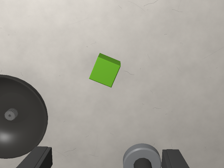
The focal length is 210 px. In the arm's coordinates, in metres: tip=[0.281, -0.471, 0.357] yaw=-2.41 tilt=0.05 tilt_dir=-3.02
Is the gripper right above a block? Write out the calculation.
Block: at (105, 70)
Spot straight below the gripper: (114, 55)
Gap right in the picture ≈ -0.017 m
Gap up in the picture ≈ -0.021 m
Picture right, in the arm's axes = (cos(yaw), sin(yaw)) = (cos(-2.41), sin(-2.41)) = (-0.744, -0.668)
Picture up, in the arm's axes = (-sin(yaw), cos(yaw)) = (0.668, -0.744)
Move = gap right * picture right + gap up * picture up = -0.017 * (-0.744, -0.668) + (-0.021) * (0.668, -0.744) = (-0.001, 0.027) m
Goal = tip + move = (0.281, -0.471) + (-0.001, 0.027) = (0.280, -0.444) m
Length of the move = sqrt((-0.001)^2 + 0.027^2) = 0.027 m
Lined up (within 0.02 m)? 0.027 >= 0.02, so no
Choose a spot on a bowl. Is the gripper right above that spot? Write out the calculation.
Bowl: at (18, 129)
Spot straight below the gripper: (114, 55)
Gap right in the picture ≈ -0.215 m
Gap up in the picture ≈ -0.170 m
Picture right, in the arm's axes = (cos(yaw), sin(yaw)) = (cos(-2.41), sin(-2.41)) = (-0.744, -0.668)
Picture up, in the arm's axes = (-sin(yaw), cos(yaw)) = (0.668, -0.744)
Move = gap right * picture right + gap up * picture up = -0.215 * (-0.744, -0.668) + (-0.170) * (0.668, -0.744) = (0.046, 0.270) m
Goal = tip + move = (0.281, -0.471) + (0.046, 0.270) = (0.327, -0.201) m
Length of the move = sqrt(0.046^2 + 0.270^2) = 0.274 m
Lined up (within 0.02 m)? 0.274 >= 0.02, so no
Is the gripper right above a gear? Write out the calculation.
Gear: at (11, 114)
Spot straight below the gripper: (114, 55)
Gap right in the picture ≈ -0.222 m
Gap up in the picture ≈ -0.127 m
Picture right, in the arm's axes = (cos(yaw), sin(yaw)) = (cos(-2.41), sin(-2.41)) = (-0.744, -0.668)
Picture up, in the arm's axes = (-sin(yaw), cos(yaw)) = (0.668, -0.744)
Move = gap right * picture right + gap up * picture up = -0.222 * (-0.744, -0.668) + (-0.127) * (0.668, -0.744) = (0.080, 0.243) m
Goal = tip + move = (0.281, -0.471) + (0.080, 0.243) = (0.361, -0.228) m
Length of the move = sqrt(0.080^2 + 0.243^2) = 0.256 m
Lined up (within 0.02 m)? 0.256 >= 0.02, so no
